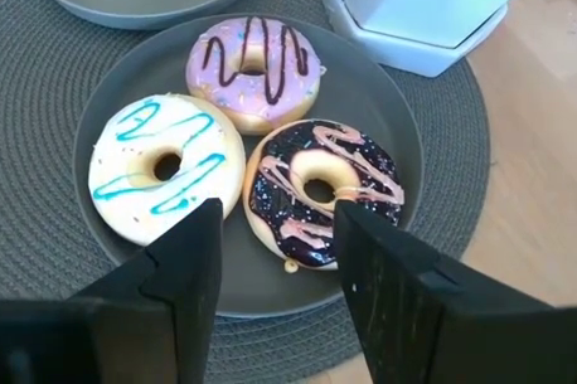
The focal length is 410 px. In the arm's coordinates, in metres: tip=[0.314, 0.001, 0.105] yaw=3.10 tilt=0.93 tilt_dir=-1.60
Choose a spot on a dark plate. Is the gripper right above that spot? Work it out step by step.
Dark plate: at (396, 134)
Where the gripper would land: (269, 310)
Gap right in the picture ≈ 0.083 m
Gap up in the picture ≈ 0.108 m
Picture right, in the arm's axes = (cos(yaw), sin(yaw)) = (cos(3.10), sin(3.10)) = (-0.999, 0.042)
Picture up, in the arm's axes = (-sin(yaw), cos(yaw)) = (-0.042, -0.999)
Move = gap right · picture right + gap up · picture up = 0.083 · (-0.999, 0.042) + 0.108 · (-0.042, -0.999) = (-0.087, -0.104) m
Goal = tip + move = (0.314, 0.001) + (-0.087, -0.104) = (0.227, -0.103) m
Distance to move = √((-0.087)² + (-0.104)²) = 0.136 m
Lined up (within 0.02 m)? 0.136 ≥ 0.02, so no
